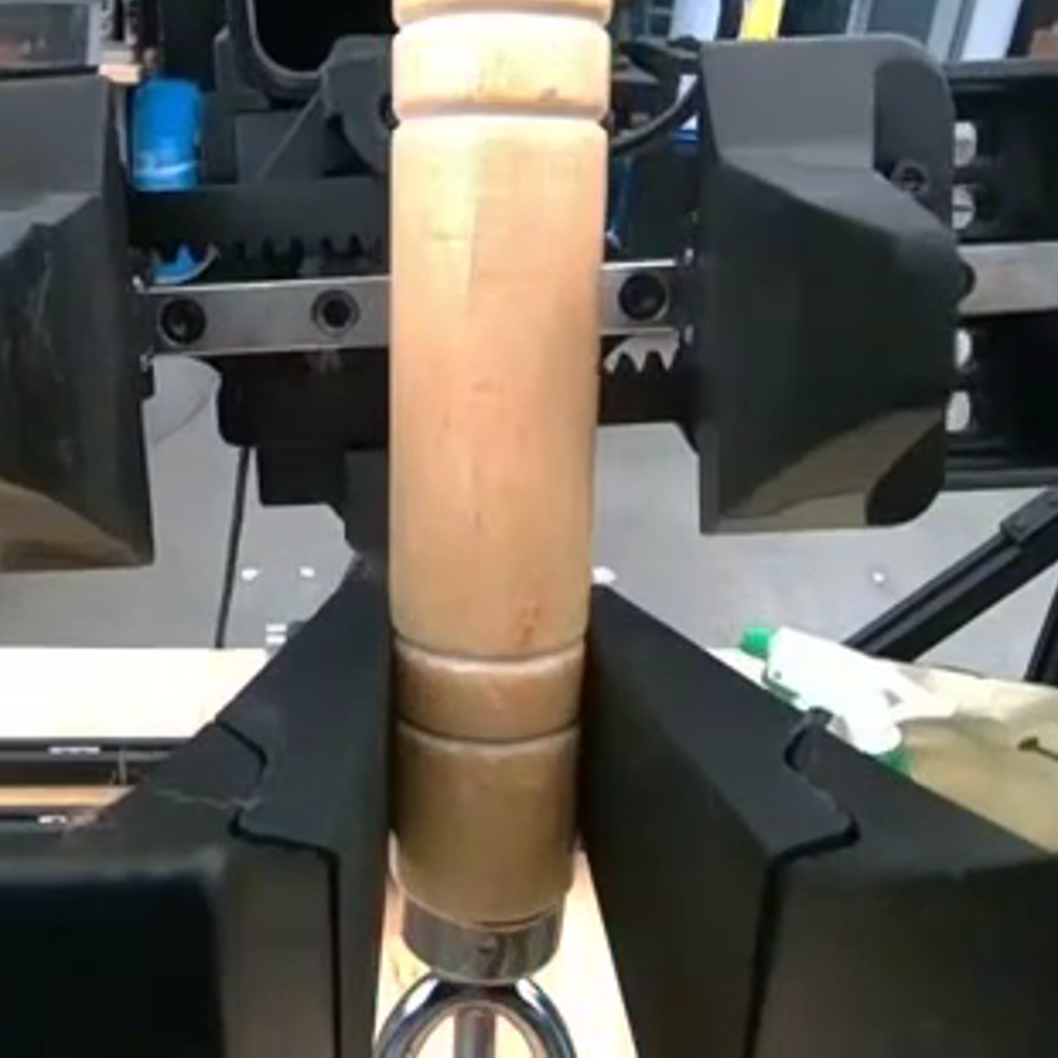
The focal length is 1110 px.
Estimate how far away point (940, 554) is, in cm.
271.9
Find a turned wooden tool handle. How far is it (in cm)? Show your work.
Location: (499, 342)
Edges: (391, 404), (596, 406)
Size in the image = sqrt((596 - 391)**2 + (406 - 404)**2) = 205 px
True size ~ 1.6 cm
Depth = focal length * true size / size in the image = 1110 * 1.6 / 205 = 8.7 cm
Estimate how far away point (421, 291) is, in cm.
8.6
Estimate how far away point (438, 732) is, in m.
0.091
